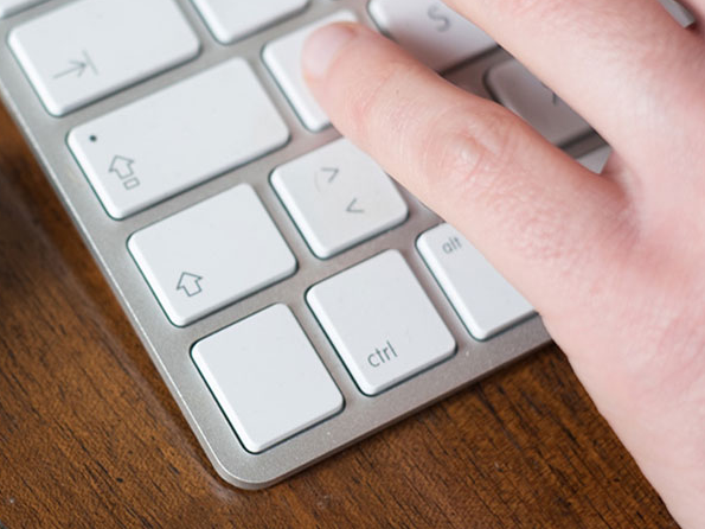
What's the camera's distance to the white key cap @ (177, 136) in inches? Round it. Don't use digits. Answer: nine inches
